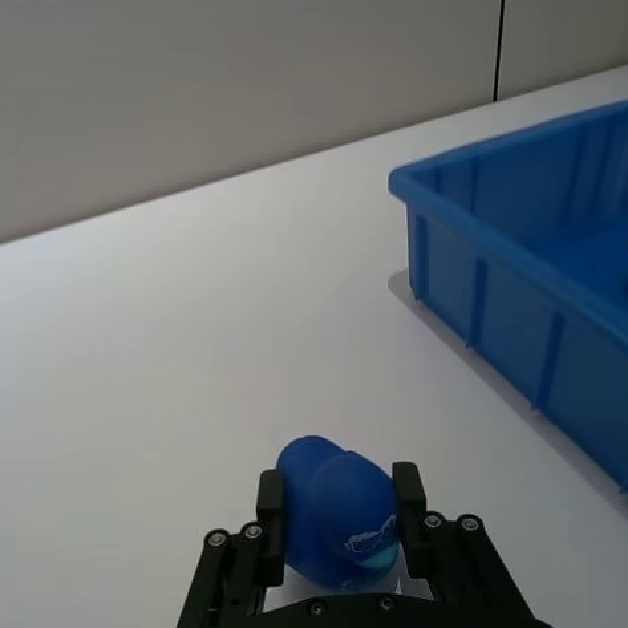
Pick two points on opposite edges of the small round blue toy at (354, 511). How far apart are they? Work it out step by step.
True span ~ 3.4 cm
Opposite edges: (287, 518), (396, 507)
Span in pixels = sqrt((396 - 287)**2 + (518 - 507)**2) = 110 px
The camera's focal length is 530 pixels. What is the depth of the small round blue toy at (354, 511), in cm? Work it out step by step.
Depth = focal length * true span / span in pixels = 530 * 3.4 / 110 = 16.4 cm
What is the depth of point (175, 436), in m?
0.236
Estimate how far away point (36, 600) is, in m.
0.182
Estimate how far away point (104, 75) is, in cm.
38.8
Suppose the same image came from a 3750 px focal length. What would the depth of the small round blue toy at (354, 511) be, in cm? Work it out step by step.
Depth = focal length * true span / span in pixels = 3750 * 3.4 / 110 = 115.9 cm
